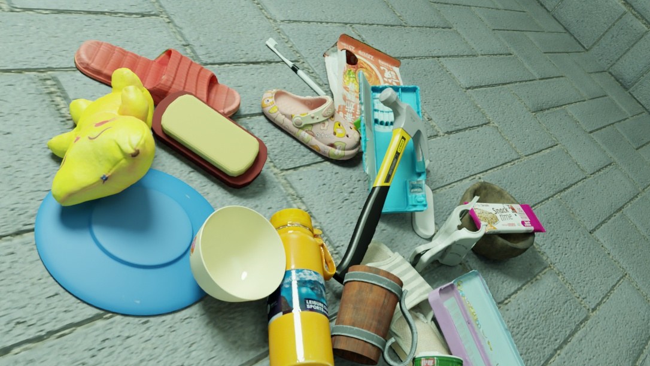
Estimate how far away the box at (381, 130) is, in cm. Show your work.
Edge pixels: (388, 86), (398, 213)
Real size ≈ 22.0 cm
Size in pixels = √((398 - 388)² + (213 - 86)²) = 127 px
Focal length ≈ 550 px
Distance = focal length · real size / size in pixels = 550 · 22.0 / 127 = 95.3 cm
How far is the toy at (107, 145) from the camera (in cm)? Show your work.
Edge pixels: (116, 70), (116, 193)
Real size ≈ 15.3 cm
Size in pixels = 193 - 70 = 123 px
Distance = focal length · real size / size in pixels = 550 · 15.3 / 123 = 68.4 cm
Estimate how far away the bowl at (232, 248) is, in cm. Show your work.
Edge pixels: (189, 256), (285, 256)
Real size ≈ 11.8 cm
Size in pixels = 285 - 189 = 96 px
Distance = focal length · real size / size in pixels = 550 · 11.8 / 96 = 67.6 cm
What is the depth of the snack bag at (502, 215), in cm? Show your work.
Edge pixels: (471, 217), (538, 220)
Real size ≈ 12.6 cm
Size in pixels = √((538 - 471)² + (220 - 217)²) = 67 px
Distance = focal length · real size / size in pixels = 550 · 12.6 / 67 = 103.4 cm
